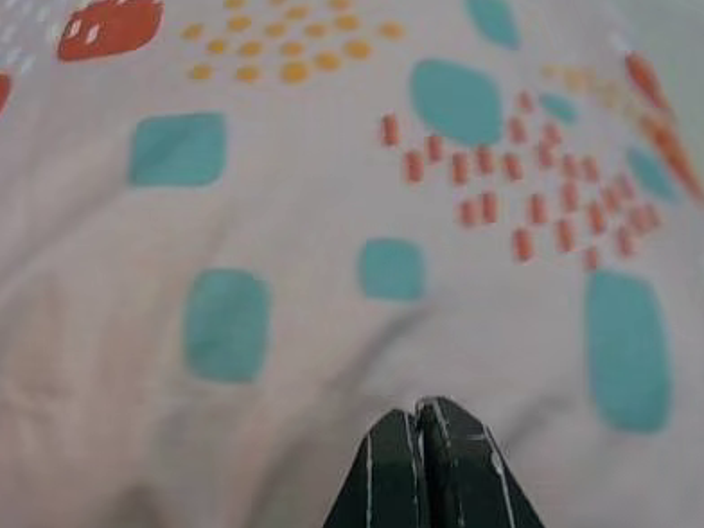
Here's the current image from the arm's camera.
> depth check: the point at (0, 220) beyond the point at (176, 360)?
Yep
> depth check: the point at (281, 182) beyond the point at (193, 510)?
Yep
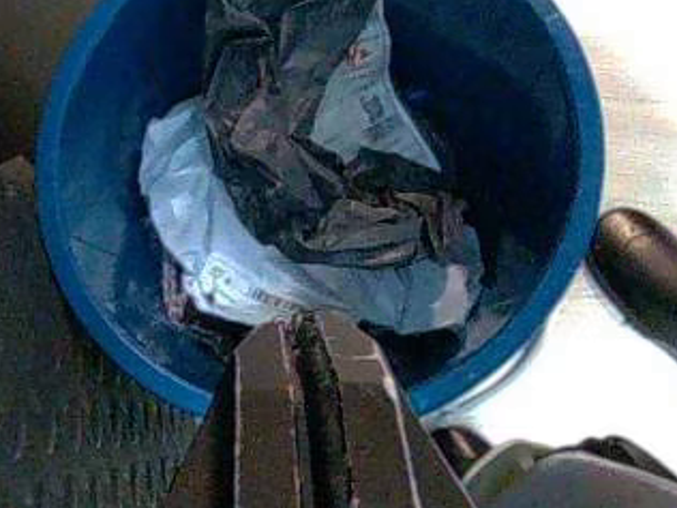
> depth check: the point at (465, 151) beyond the point at (43, 251)?
Yep
> depth check: the point at (596, 273) beyond the point at (292, 311)?
Yep
